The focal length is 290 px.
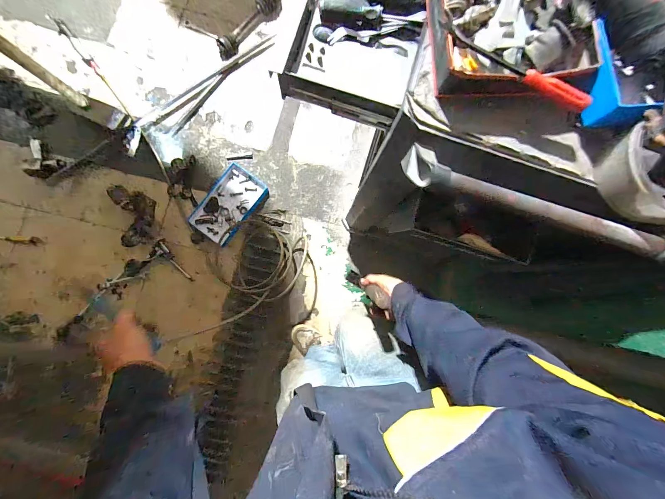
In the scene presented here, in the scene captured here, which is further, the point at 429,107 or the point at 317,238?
the point at 317,238

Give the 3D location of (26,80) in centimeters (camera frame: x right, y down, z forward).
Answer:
(-158.9, -87.9, 149.8)

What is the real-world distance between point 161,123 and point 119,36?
0.539 meters

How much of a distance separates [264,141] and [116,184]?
2.483ft

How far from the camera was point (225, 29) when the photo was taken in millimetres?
1579

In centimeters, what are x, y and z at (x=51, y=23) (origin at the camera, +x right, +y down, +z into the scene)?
(-145.9, -117.4, 149.9)

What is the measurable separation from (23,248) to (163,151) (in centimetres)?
84.3

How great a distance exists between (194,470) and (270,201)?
4.020 feet

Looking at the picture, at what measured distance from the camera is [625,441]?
0.564 ft

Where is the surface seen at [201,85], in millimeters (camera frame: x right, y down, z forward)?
(-691, -864, 1521)

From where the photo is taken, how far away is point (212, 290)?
1.449 m

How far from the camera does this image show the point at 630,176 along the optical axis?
379 mm

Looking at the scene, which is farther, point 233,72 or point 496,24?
point 233,72

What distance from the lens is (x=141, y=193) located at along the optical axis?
4.659ft

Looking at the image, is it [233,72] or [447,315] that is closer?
[447,315]

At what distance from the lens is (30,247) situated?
1.458 m

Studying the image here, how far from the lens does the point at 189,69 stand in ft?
5.048

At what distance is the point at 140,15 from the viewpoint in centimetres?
155.2

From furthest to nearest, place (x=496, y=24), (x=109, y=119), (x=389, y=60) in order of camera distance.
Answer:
(x=109, y=119) > (x=389, y=60) > (x=496, y=24)

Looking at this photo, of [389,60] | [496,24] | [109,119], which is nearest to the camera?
[496,24]

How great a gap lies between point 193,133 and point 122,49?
0.616 meters

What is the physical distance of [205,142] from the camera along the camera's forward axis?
1.484 metres

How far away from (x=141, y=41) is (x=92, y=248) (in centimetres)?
113.4
